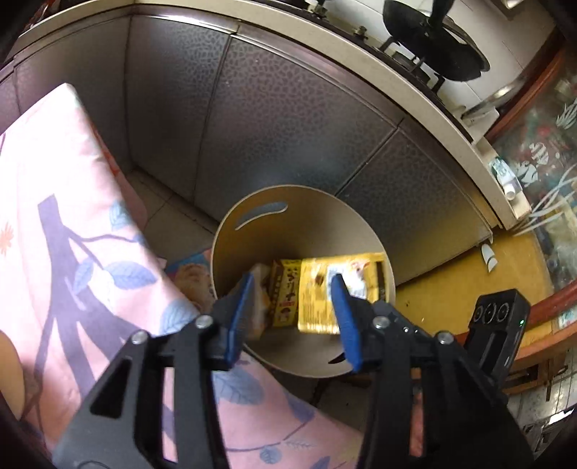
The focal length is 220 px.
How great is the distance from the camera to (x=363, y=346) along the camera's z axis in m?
0.067

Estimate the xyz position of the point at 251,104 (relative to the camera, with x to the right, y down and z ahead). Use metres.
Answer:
(-0.088, -0.265, 0.415)

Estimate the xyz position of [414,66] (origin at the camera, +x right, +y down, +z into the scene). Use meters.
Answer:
(0.296, -0.396, 0.372)

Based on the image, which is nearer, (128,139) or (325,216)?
(325,216)

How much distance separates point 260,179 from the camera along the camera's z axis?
568 mm

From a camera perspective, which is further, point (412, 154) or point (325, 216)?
point (412, 154)

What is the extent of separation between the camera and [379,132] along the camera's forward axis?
0.369 metres

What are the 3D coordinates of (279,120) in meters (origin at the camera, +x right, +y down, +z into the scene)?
(-0.027, -0.226, 0.427)

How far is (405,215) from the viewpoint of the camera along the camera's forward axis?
48.1cm

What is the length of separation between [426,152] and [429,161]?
0.068ft

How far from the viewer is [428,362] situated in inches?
2.38

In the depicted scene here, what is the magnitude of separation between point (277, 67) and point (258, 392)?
1.525ft

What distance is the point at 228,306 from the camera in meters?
0.089

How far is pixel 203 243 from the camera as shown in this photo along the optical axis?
776 millimetres

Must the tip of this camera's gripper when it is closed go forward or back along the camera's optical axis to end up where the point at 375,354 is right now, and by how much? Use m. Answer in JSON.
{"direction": "back", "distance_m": 0.067}

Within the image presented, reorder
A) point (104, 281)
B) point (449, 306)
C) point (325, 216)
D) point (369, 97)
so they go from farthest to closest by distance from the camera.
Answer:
1. point (449, 306)
2. point (369, 97)
3. point (325, 216)
4. point (104, 281)

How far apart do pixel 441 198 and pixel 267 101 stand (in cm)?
42.6

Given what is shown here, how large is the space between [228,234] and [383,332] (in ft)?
0.601

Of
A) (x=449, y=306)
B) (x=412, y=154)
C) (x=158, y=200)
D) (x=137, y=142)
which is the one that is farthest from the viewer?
(x=158, y=200)

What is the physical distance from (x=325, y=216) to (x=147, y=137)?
0.681 metres

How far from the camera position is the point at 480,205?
1.215 feet

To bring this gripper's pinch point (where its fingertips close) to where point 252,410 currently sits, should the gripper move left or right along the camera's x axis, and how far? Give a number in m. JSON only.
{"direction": "left", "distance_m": 0.024}

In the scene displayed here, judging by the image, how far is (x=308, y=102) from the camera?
376 millimetres

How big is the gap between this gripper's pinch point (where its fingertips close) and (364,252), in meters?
0.182

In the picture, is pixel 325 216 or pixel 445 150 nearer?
pixel 325 216

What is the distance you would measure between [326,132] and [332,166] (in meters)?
0.079

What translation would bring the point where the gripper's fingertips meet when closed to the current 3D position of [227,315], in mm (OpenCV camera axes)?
(-26, 1, -47)
